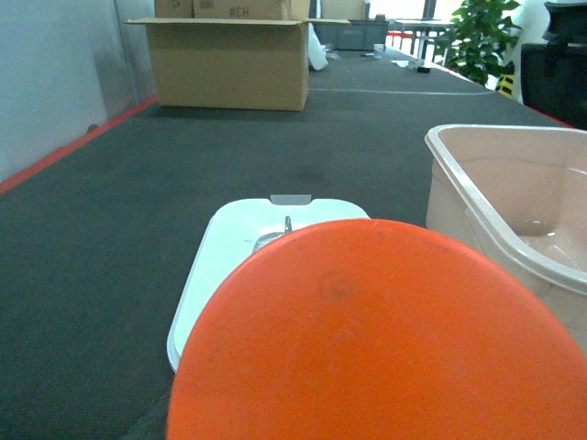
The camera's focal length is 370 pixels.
sensor-to-large orange round capacitor @ [385, 340] distance ... 7 centimeters.
greater camera distance (the surface at [467, 360], the lid @ [225, 248]) ... The lid @ [225, 248].
the surface at [447, 343] distance from lens ... 7 centimeters.
which farther the surface at [213, 190] or the surface at [296, 397] ... The surface at [213, 190].
the surface at [315, 277] range from camera ... 8 centimeters.
viewer distance to the surface at [90, 409] ... 31 centimeters.
